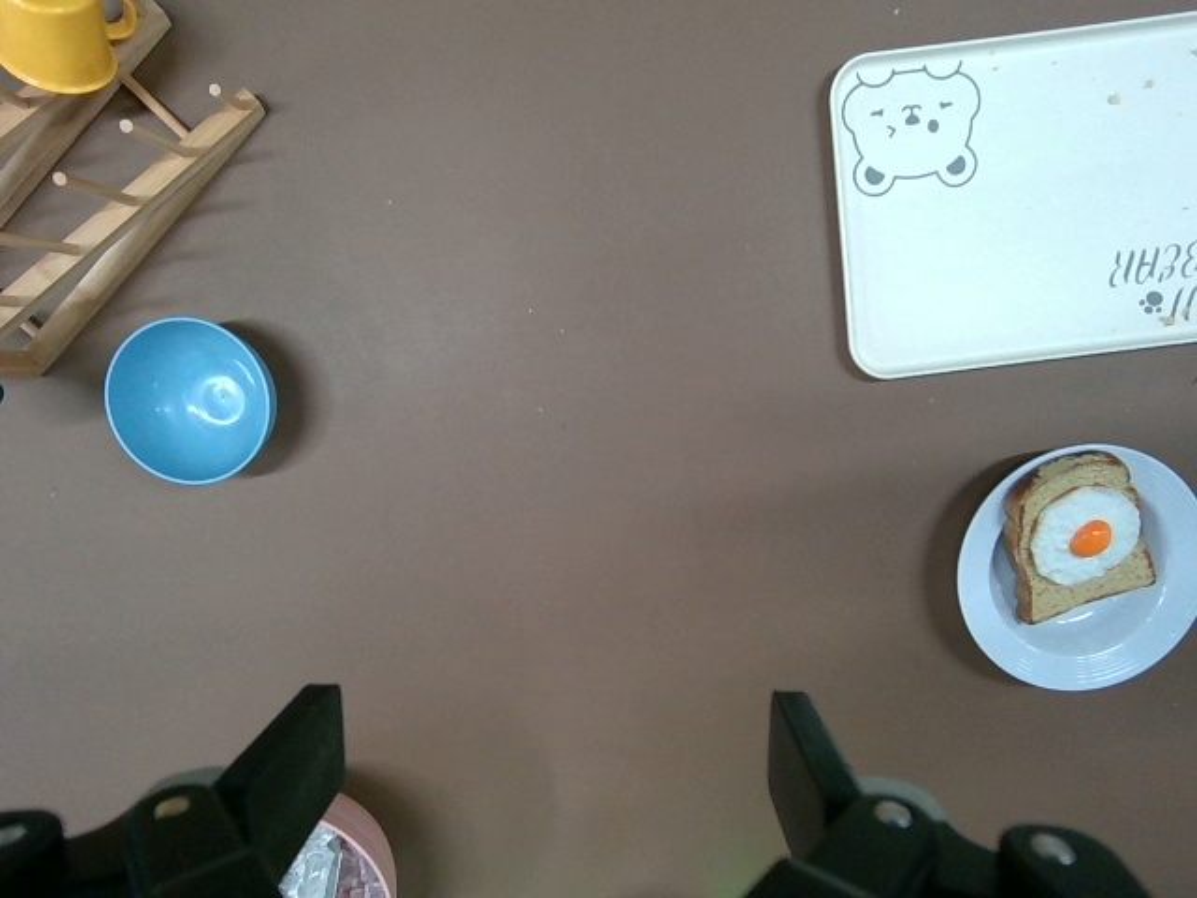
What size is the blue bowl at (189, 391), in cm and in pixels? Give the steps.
Actual size ≈ 13.4 cm
Edges: (148, 468), (230, 332)
Apparent size = √((230 - 148)² + (468 - 332)²) = 159 px
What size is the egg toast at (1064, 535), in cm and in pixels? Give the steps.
Actual size ≈ 10.8 cm
Edges: (1007, 548), (1140, 520)
Apparent size = √((1140 - 1007)² + (548 - 520)²) = 136 px
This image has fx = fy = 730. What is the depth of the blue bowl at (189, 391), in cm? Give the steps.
Depth = focal length × actual size / apparent size = 730 × 13.4 / 159 = 61.5 cm
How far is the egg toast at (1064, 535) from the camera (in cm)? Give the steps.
Depth = focal length × actual size / apparent size = 730 × 10.8 / 136 = 58.0 cm
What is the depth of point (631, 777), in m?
0.681
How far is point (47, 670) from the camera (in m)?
0.666
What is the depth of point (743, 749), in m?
0.678
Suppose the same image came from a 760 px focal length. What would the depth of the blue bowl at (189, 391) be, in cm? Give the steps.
Depth = focal length × actual size / apparent size = 760 × 13.4 / 159 = 64.1 cm
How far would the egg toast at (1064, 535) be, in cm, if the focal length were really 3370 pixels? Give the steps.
Depth = focal length × actual size / apparent size = 3370 × 10.8 / 136 = 267.6 cm
